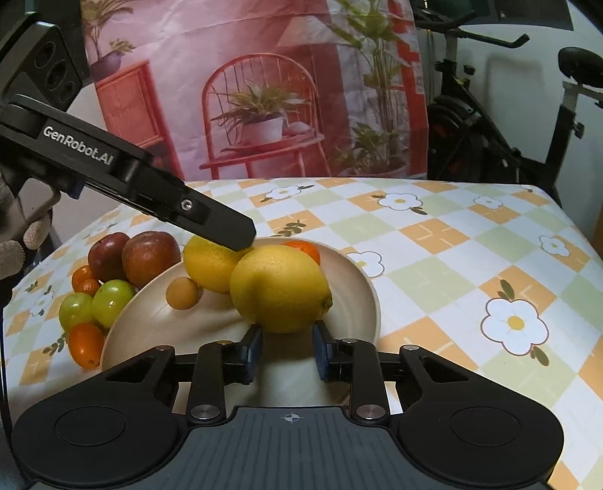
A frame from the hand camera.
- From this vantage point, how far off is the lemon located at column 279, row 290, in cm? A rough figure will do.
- 14 cm
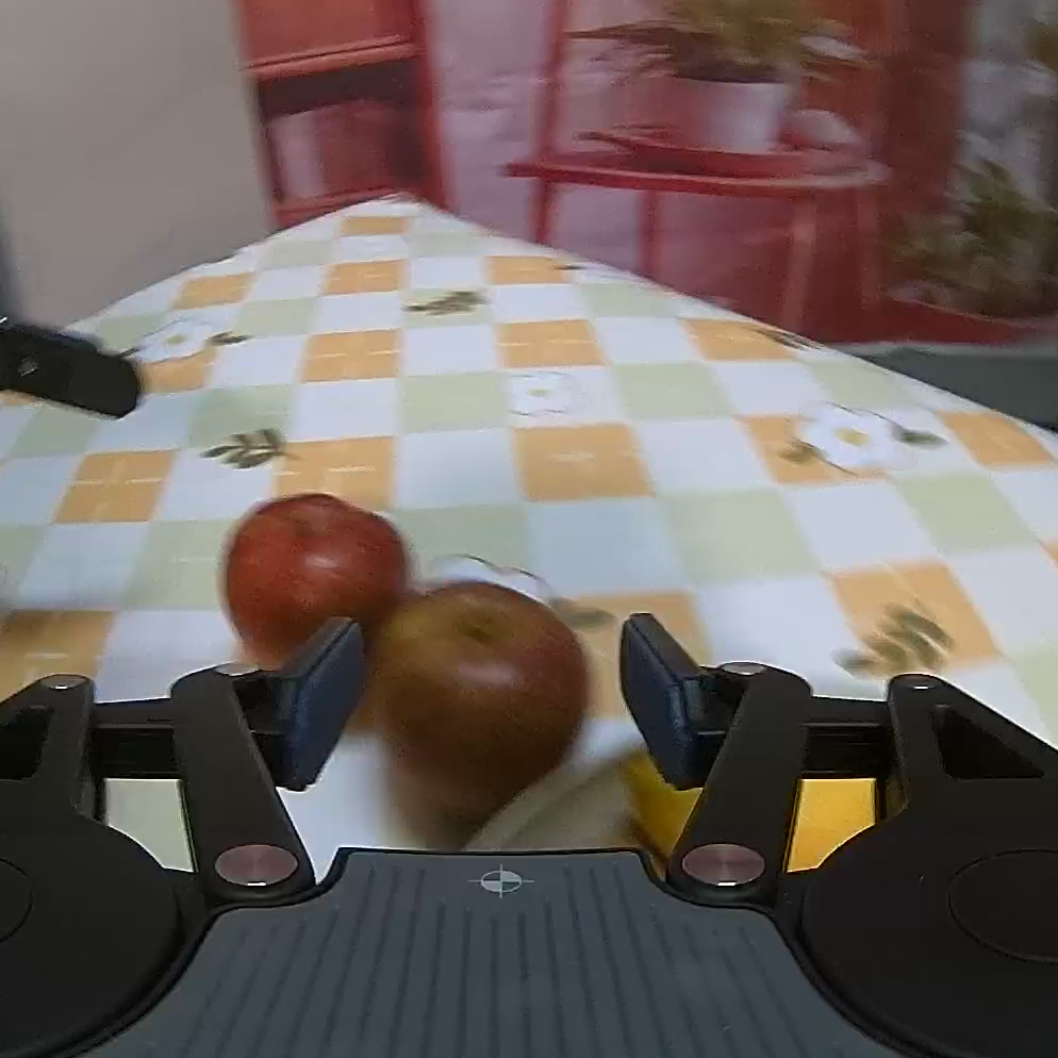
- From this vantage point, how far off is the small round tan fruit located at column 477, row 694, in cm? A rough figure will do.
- 19 cm
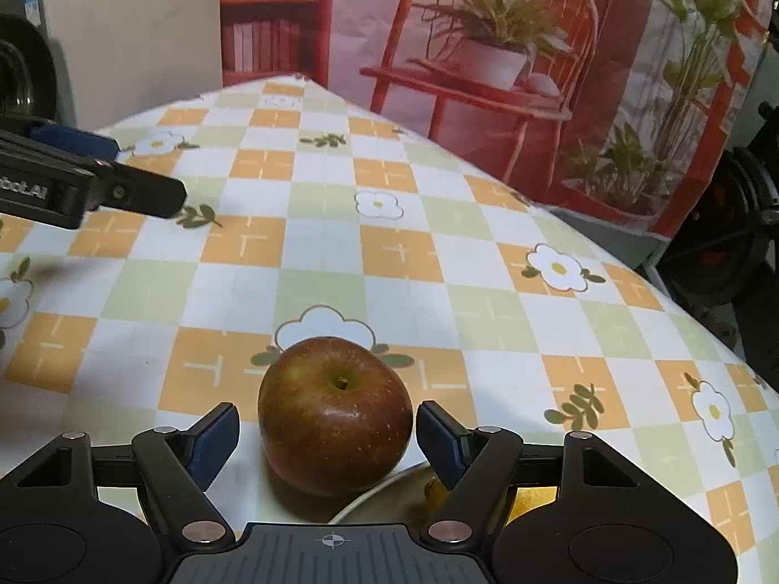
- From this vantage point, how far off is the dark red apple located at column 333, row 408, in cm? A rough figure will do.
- 15 cm
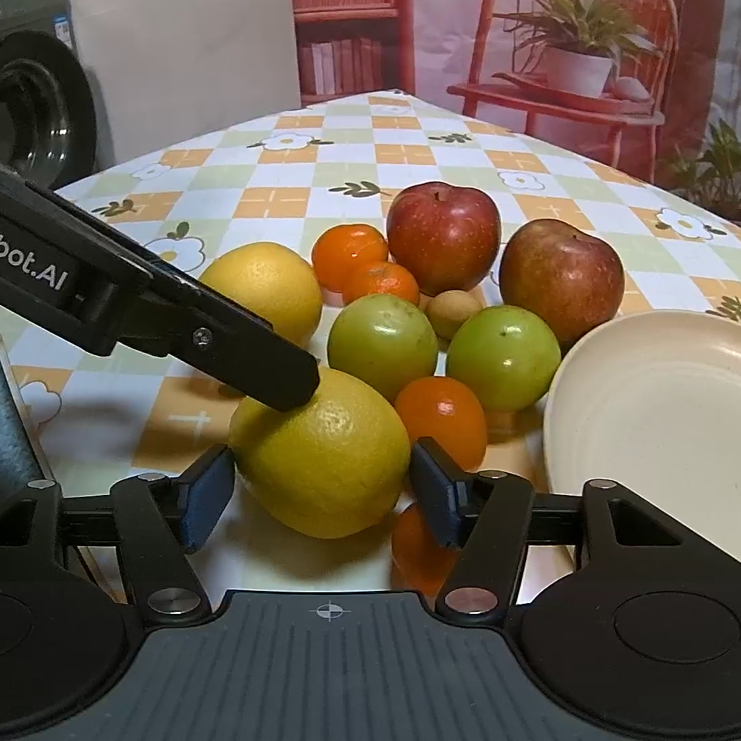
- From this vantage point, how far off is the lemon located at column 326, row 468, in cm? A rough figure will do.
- 13 cm
